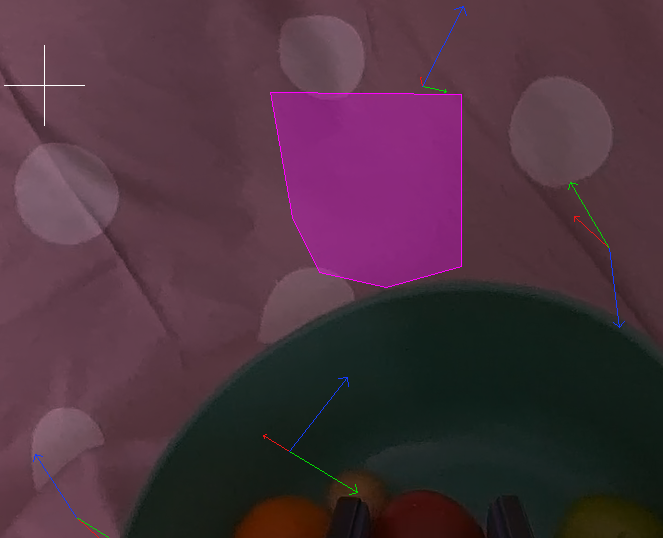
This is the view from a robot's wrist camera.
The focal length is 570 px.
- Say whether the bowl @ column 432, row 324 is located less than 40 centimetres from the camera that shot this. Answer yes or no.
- yes
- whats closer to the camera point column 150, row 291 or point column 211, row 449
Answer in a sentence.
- Checking point column 150, row 291 against point column 211, row 449, the one with less depth is point column 211, row 449.
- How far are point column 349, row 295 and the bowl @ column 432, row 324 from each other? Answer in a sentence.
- The actual distance between point column 349, row 295 and the bowl @ column 432, row 324 is close to 15.0 centimetres.
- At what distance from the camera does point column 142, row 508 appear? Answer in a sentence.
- From where the picture was taken, point column 142, row 508 is about 19.4 centimetres away.
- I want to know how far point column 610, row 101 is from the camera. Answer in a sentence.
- Seen from the camera, point column 610, row 101 lies at a depth of 29.5 centimetres.
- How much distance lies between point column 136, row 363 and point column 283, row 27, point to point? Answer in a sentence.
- Measured in 3D, the distance from point column 136, row 363 to point column 283, row 27 is 25.2 centimetres.
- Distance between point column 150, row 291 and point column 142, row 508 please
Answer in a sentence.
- The straight-line distance between point column 150, row 291 and point column 142, row 508 is 20.0 centimetres.
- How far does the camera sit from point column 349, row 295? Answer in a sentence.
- The distance from the camera to point column 349, row 295 is 36.3 centimetres.
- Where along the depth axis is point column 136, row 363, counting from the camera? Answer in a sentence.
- The camera sees point column 136, row 363 at a depth of 37.8 centimetres.
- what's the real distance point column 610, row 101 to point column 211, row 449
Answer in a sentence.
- Taking depth into account, point column 610, row 101 and point column 211, row 449 are 28.2 centimetres apart.
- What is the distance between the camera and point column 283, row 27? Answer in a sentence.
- Point column 283, row 27 appears at a camera distance of 37.3 centimetres.
